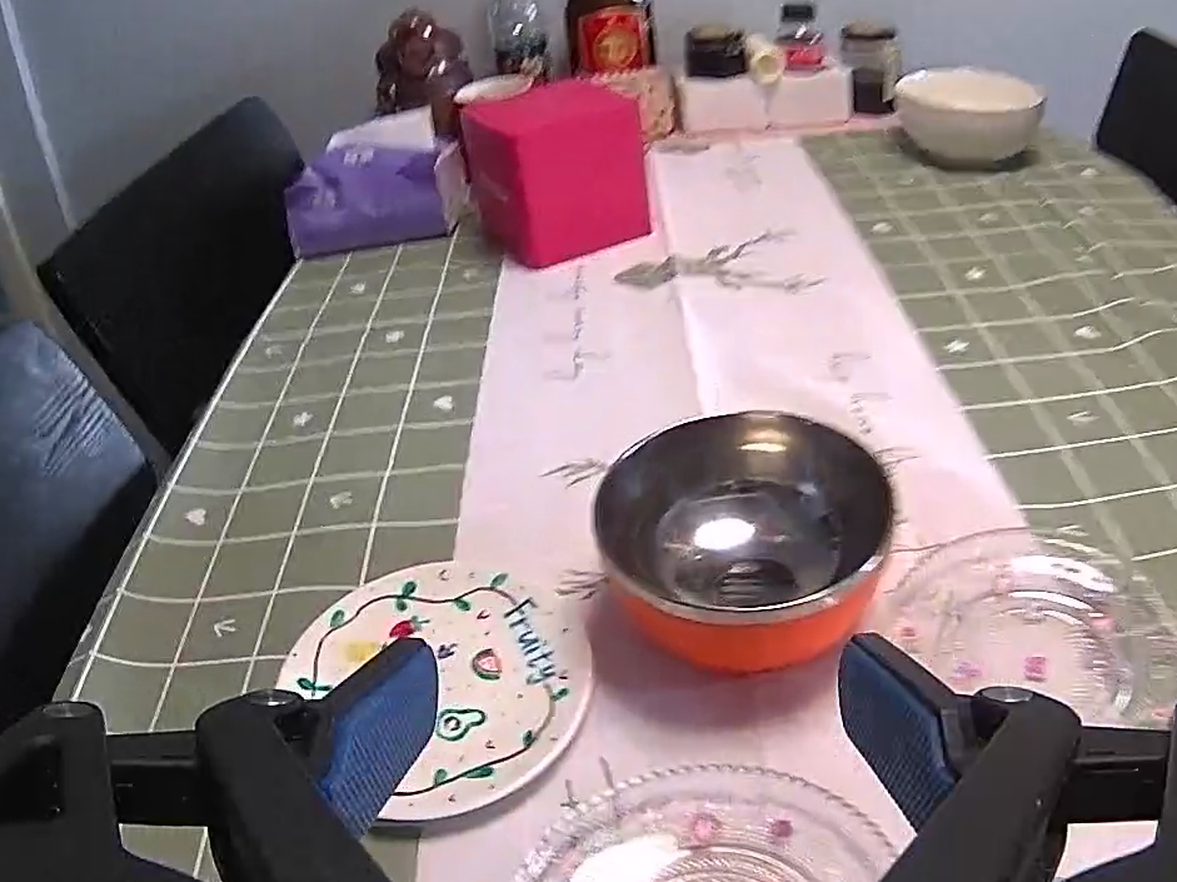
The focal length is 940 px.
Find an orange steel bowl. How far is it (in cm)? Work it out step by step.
Location: (741, 531)
Endpoints: (605, 570), (894, 512)
Span in the image = √((894 − 605)² + (570 − 512)²) = 295 px
True span ≈ 12.0 cm
Distance from the camera = focal length × true span ÷ span in the image = 940 × 12.0 ÷ 295 = 38.2 cm
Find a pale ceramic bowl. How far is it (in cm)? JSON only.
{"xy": [962, 118], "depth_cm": 77.8}
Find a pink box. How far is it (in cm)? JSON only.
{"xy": [553, 158], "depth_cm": 69.1}
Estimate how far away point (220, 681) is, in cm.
41.5
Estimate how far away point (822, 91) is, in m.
0.942
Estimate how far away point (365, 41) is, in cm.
97.8
